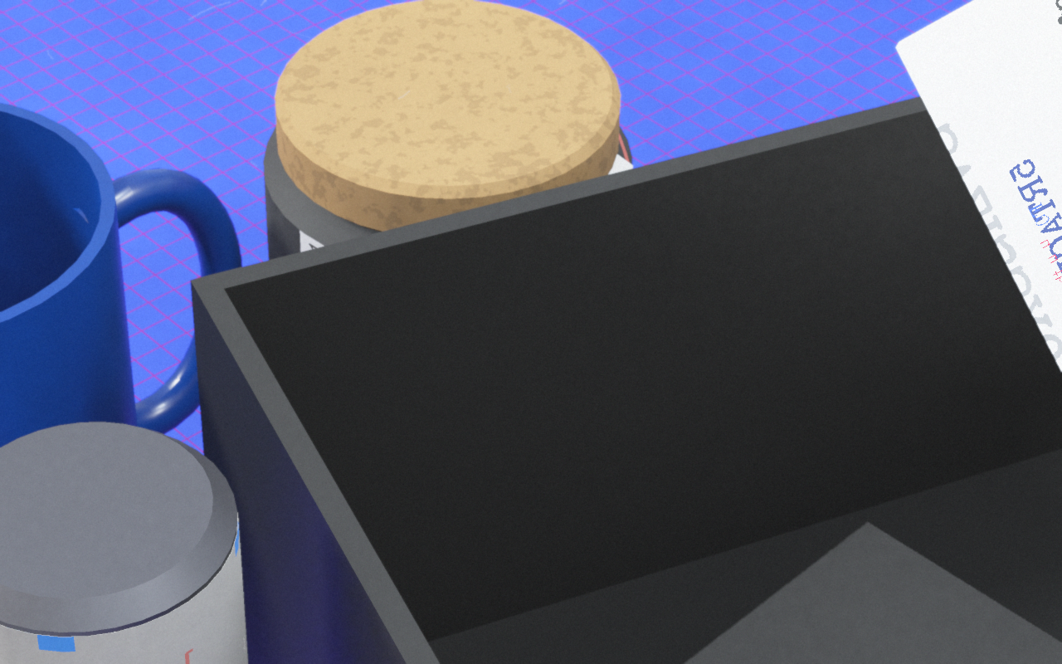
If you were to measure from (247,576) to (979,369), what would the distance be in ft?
0.634

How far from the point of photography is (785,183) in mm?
606

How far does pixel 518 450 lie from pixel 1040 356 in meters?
0.139

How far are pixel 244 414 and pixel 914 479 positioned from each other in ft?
0.673

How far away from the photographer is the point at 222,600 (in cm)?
48.8

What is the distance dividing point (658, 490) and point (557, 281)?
75 mm

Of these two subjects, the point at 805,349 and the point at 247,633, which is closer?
the point at 247,633

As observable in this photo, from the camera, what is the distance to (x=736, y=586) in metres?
0.662

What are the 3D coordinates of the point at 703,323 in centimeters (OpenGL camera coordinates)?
(3.8, 0.2, -62.1)

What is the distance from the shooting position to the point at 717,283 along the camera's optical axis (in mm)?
615

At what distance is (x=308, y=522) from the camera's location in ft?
1.704

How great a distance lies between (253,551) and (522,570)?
0.310 ft

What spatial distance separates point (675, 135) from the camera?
31.84 inches

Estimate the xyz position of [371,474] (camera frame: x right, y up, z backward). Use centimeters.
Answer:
(-3.4, -3.1, -60.6)

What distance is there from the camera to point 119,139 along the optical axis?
2.634ft

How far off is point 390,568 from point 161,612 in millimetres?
155

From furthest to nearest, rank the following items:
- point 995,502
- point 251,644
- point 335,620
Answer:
point 995,502, point 251,644, point 335,620

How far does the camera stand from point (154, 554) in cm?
47.9

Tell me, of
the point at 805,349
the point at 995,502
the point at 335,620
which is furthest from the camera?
the point at 995,502

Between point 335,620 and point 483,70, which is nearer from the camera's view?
point 335,620

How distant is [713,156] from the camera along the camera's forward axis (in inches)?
23.45

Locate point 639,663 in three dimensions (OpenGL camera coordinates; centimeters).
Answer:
(2.5, -7.6, -64.2)
